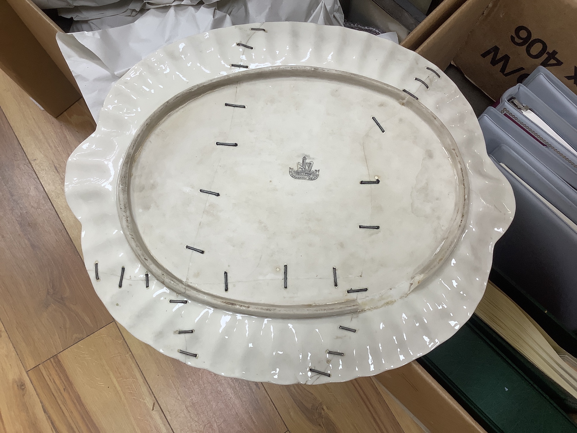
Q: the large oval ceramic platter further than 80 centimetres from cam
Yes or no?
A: No
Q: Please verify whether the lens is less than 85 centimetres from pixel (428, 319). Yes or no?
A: Yes
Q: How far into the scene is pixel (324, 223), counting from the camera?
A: 43.7 centimetres
